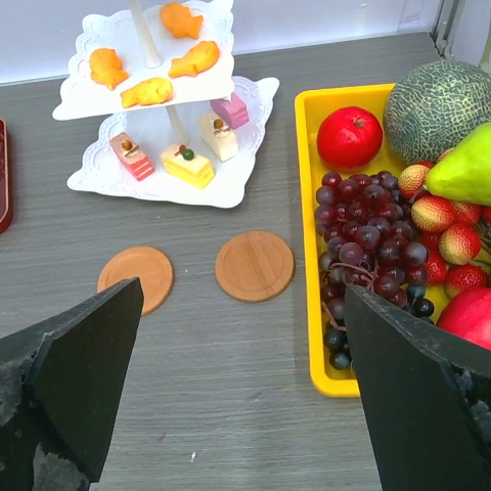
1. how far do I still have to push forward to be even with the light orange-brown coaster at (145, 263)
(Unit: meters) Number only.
0.20
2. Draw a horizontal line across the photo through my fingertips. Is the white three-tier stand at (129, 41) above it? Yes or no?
yes
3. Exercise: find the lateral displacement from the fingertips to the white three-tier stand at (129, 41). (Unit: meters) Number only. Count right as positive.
-0.14
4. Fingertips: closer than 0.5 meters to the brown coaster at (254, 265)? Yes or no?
yes
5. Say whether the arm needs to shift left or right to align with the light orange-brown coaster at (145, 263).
left
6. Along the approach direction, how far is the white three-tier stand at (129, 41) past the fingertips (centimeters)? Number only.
42
